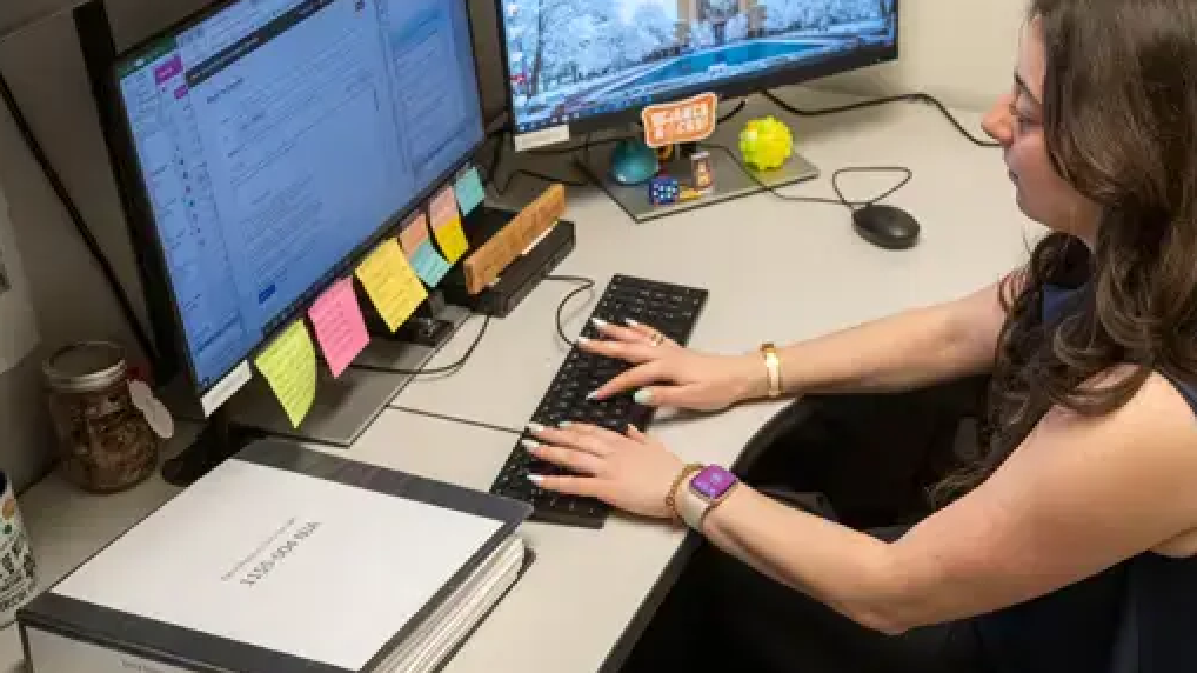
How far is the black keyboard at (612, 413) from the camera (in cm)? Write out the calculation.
Edge pixels: (652, 279), (540, 521)
True span ≈ 27.6 cm
Span in pixels = √((652 − 540)² + (521 − 279)²) = 267 px
Focal length ≈ 1510 px
Distance = focal length × true span ÷ span in pixels = 1510 × 27.6 ÷ 267 = 156.1 cm
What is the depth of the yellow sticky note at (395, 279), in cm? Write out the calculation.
Edge pixels: (372, 250), (410, 317)
True span ≈ 8.0 cm
Span in pixels = √((410 − 372)² + (317 − 250)²) = 77 px
Distance = focal length × true span ÷ span in pixels = 1510 × 8.0 ÷ 77 = 156.9 cm
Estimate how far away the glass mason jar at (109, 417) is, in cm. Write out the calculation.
Edge pixels: (85, 340), (121, 492)
True span ≈ 14.3 cm
Span in pixels = √((121 − 85)² + (492 − 340)²) = 156 px
Distance = focal length × true span ÷ span in pixels = 1510 × 14.3 ÷ 156 = 138.4 cm
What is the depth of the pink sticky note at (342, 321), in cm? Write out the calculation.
Edge pixels: (351, 277), (336, 377)
True span ≈ 10.2 cm
Span in pixels = √((351 − 336)² + (377 − 277)²) = 101 px
Distance = focal length × true span ÷ span in pixels = 1510 × 10.2 ÷ 101 = 152.5 cm
